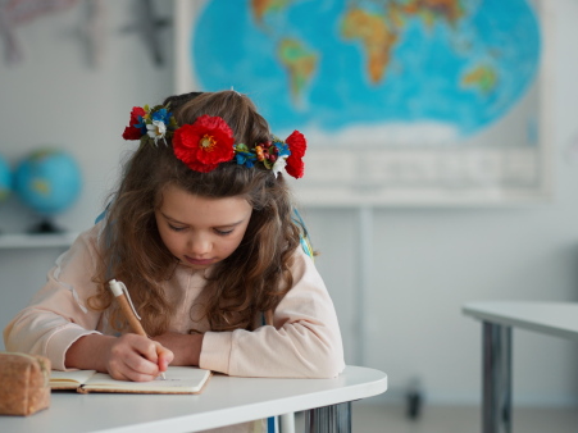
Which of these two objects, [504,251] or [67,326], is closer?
[67,326]

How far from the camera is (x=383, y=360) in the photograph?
393 centimetres

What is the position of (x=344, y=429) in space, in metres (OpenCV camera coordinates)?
(0.08, 0.29, 1.22)

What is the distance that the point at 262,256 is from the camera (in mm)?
1400

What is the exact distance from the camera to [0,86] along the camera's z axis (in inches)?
158

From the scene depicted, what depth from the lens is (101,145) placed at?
3.97 m

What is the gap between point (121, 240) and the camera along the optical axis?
144cm

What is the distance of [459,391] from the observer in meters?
3.92

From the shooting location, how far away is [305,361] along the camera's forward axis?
125 cm

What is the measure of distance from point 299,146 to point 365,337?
2522 millimetres

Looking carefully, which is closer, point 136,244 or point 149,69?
point 136,244

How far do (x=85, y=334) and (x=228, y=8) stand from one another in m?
2.73

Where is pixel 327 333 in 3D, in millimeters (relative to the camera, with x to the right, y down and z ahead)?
(56, 172, 1306)

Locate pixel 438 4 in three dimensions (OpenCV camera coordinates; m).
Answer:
(0.64, -0.90, 3.78)

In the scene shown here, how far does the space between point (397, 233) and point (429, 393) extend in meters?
0.72

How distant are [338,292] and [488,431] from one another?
1.96 metres

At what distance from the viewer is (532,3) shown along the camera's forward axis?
148 inches

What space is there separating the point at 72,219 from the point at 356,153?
131cm

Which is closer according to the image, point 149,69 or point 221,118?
point 221,118

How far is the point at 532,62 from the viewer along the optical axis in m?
3.77

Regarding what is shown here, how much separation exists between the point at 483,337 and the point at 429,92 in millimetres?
1948
